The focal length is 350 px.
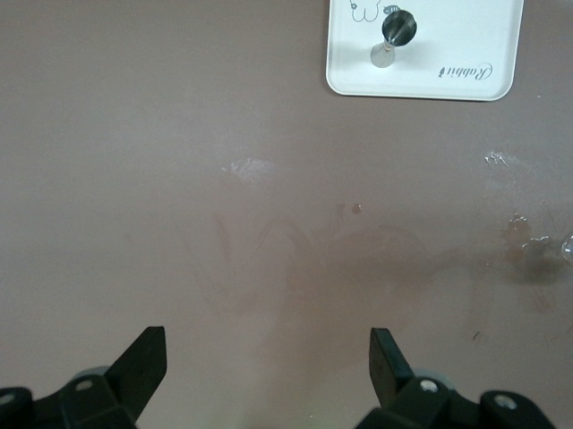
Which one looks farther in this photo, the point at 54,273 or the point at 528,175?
the point at 54,273

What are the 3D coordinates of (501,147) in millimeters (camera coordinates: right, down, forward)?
(365, -123, 591)

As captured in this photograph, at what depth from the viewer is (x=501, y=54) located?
1.864 feet

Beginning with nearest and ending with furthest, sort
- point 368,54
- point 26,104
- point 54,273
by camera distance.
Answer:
point 368,54 < point 26,104 < point 54,273

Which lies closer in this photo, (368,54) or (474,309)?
(368,54)

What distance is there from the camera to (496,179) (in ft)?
1.967

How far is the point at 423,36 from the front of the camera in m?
0.572

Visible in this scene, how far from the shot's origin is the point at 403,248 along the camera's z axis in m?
0.625

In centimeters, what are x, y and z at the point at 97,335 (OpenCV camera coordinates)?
(-38.1, 23.3, 68.2)

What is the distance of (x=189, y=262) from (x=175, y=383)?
0.254m

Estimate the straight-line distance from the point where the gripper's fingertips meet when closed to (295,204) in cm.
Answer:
46.9

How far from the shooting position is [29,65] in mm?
615

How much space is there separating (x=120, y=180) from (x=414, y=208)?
53.7 cm

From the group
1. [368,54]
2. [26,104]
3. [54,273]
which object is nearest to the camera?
[368,54]

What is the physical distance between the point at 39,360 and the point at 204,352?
341 mm

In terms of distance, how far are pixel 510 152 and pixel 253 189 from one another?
450 millimetres

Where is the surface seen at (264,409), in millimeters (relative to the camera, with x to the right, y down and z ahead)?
(-49, 381, 685)

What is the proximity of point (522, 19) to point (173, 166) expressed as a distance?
2.089 ft

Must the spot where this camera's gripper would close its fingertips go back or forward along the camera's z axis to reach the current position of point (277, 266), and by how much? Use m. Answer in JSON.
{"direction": "forward", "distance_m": 0.478}

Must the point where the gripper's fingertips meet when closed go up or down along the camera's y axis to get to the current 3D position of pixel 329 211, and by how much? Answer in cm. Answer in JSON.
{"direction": "up", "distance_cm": 7.5}

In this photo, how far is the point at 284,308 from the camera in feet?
2.144

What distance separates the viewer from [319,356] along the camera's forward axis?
26.10 inches

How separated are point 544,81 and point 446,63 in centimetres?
16.6

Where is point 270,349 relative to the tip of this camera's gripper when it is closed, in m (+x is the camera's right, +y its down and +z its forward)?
(-0.025, 0.190, 0.502)

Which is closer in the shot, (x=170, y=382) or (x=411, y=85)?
(x=411, y=85)

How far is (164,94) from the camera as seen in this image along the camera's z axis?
60.9cm

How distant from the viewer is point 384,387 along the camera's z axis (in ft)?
0.422
